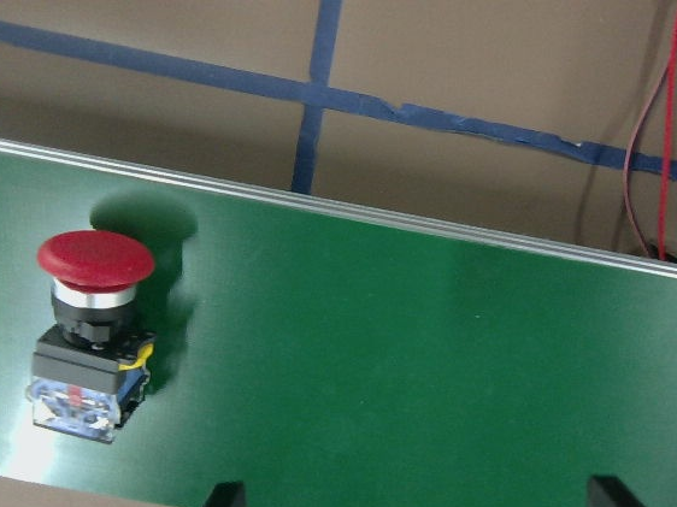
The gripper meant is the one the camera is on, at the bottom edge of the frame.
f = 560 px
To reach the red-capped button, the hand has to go left.
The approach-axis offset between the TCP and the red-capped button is 0.049 meters.
